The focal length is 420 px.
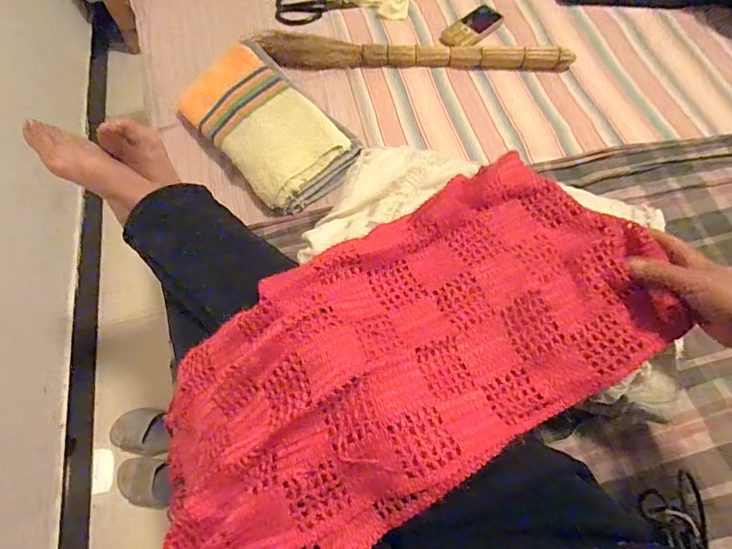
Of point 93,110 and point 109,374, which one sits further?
point 93,110

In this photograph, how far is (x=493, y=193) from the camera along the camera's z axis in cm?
53.3

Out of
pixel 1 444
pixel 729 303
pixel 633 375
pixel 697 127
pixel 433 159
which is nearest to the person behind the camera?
pixel 729 303

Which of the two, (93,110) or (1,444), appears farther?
(93,110)

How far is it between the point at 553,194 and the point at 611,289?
0.14m

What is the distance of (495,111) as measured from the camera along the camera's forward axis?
2.398 feet

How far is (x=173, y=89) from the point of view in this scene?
84.5cm

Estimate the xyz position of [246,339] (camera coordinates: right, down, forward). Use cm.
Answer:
(-13.0, 7.1, 46.3)

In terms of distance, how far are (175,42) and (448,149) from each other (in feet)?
2.04

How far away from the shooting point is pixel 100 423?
102.5cm

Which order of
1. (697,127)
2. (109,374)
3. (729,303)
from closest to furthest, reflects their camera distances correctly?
(729,303) → (697,127) → (109,374)

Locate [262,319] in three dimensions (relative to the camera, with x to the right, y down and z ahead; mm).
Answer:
(-110, 48, 451)

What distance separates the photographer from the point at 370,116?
75.3cm

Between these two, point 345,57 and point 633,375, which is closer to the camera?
point 633,375

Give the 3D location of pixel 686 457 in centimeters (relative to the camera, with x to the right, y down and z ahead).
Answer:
(38.2, 21.8, 50.4)

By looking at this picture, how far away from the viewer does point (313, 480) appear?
39.8cm

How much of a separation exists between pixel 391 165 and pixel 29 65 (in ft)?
4.83

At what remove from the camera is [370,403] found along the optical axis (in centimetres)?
40.1

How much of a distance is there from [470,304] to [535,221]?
14.1 centimetres

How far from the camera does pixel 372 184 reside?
57.3cm

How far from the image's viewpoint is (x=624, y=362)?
0.43m

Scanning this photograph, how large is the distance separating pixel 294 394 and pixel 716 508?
50.2cm

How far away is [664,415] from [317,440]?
1.180 ft
